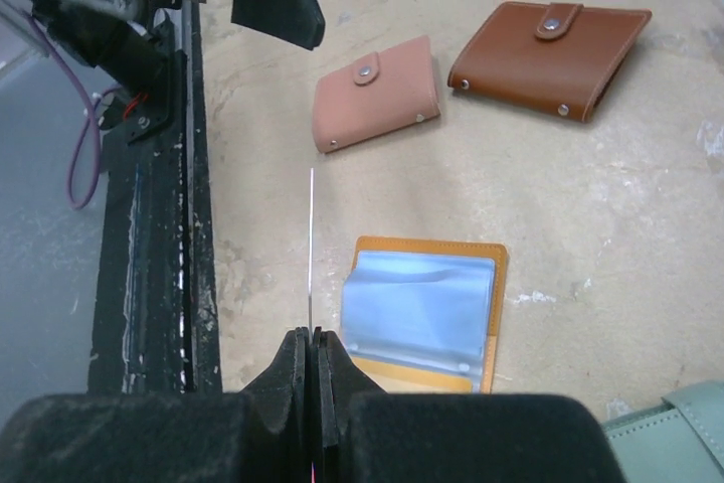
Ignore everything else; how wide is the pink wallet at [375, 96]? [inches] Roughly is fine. That'd be about 4 inches.
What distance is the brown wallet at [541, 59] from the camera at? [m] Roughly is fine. I'd say 0.30 meters.
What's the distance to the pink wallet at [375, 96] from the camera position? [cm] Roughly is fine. Roughly 35 centimeters from the viewpoint.
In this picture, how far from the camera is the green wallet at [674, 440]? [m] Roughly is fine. About 0.19 meters from the camera.
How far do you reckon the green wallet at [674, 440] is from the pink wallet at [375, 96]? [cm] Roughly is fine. I'd say 28 centimeters.
